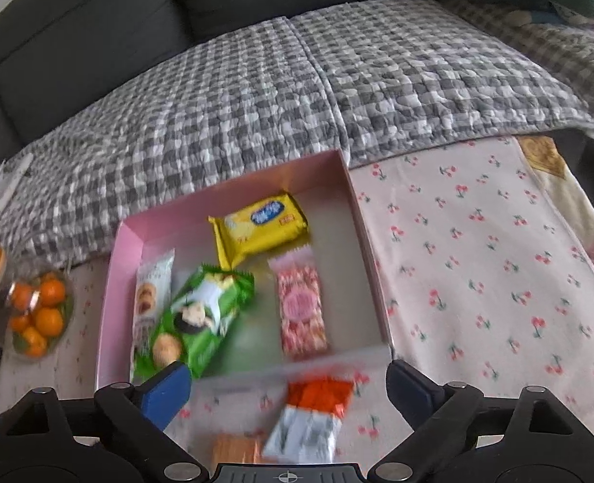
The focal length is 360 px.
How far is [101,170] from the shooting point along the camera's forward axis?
1.387ft

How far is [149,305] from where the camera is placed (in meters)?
0.308

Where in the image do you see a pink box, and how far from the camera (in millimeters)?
(236, 184), 352 millimeters

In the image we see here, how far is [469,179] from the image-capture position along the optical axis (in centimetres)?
33.9

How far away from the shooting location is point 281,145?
372mm

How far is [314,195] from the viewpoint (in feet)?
1.175

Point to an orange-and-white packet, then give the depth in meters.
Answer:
(313, 414), 0.230 meters

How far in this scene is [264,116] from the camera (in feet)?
1.268

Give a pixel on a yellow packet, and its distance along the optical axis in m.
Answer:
[262,228], 0.322 m

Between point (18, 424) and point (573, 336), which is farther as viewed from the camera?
point (573, 336)

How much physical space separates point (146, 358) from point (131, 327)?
93 millimetres

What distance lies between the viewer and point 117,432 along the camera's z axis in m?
0.063

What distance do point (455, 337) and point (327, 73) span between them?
338 mm

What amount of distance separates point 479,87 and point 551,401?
382mm

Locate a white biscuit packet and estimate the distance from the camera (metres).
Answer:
(151, 291), 0.318 metres

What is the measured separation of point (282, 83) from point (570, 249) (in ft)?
1.209

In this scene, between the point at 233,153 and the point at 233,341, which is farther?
the point at 233,153

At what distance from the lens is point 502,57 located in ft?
1.230

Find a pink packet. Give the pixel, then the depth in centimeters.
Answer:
(301, 310), 26.6 centimeters

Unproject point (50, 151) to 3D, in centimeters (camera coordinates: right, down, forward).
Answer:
(-54.2, -21.5, 65.0)

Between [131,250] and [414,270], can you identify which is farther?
[131,250]

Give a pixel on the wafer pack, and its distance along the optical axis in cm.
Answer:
(236, 448), 22.0 cm

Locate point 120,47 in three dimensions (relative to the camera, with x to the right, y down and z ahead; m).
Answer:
(-0.400, -0.459, 0.675)
